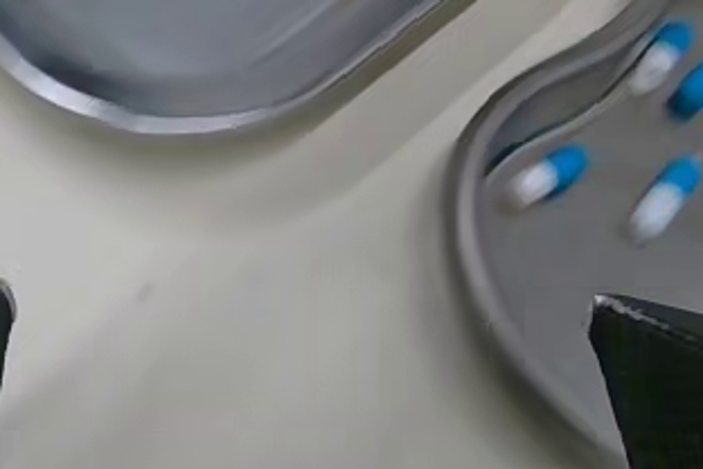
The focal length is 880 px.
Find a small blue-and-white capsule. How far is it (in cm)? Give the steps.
Location: (559, 170)
Edge pixels: (511, 202), (584, 153)
Apparent size = √((584 - 511)² + (202 - 153)²) = 88 px
Actual size ≈ 2.0 cm
Distance = focal length × actual size / apparent size = 880 × 2.0 / 88 = 20.0 cm
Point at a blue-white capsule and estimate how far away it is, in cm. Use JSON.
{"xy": [670, 46], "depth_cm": 20.9}
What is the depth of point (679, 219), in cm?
19.5
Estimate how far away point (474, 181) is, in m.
0.173
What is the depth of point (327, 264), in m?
0.188
